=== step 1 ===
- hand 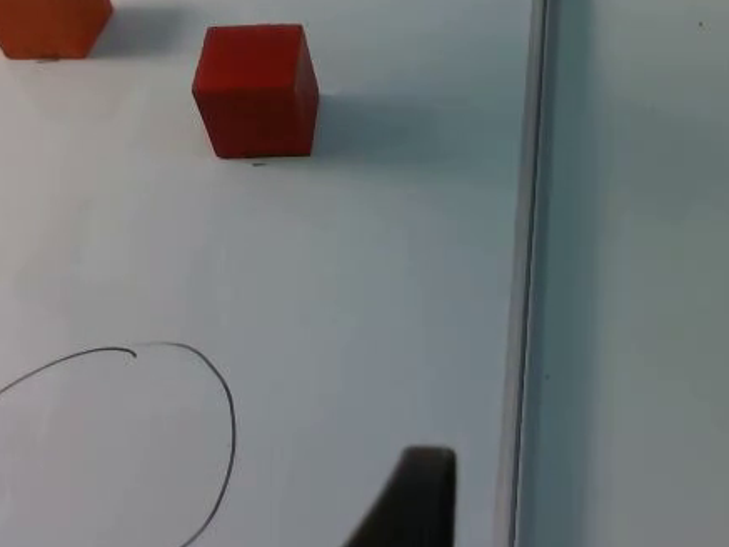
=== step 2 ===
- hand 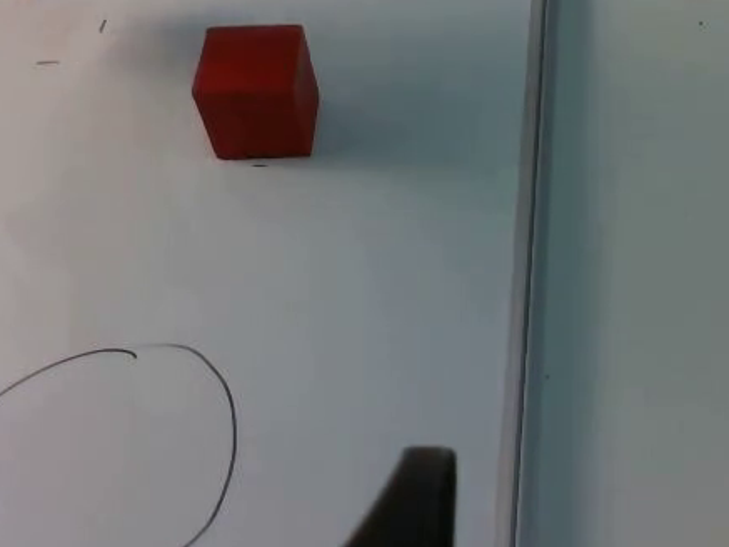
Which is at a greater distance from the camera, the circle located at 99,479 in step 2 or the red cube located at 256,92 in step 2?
The red cube.

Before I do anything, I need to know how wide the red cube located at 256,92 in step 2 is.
Roughly 68 mm.

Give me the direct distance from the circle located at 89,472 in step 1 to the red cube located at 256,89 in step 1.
Roughly 195 mm.

